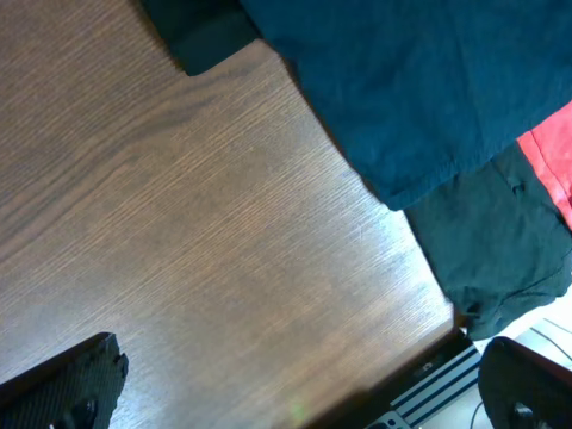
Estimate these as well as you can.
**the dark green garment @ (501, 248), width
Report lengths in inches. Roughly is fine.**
5 inches

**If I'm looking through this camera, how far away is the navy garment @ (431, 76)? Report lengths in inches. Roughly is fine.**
10 inches

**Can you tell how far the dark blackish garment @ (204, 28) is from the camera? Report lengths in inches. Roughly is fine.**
9 inches

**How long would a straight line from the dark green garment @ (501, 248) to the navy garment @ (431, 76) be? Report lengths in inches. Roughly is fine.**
7 inches

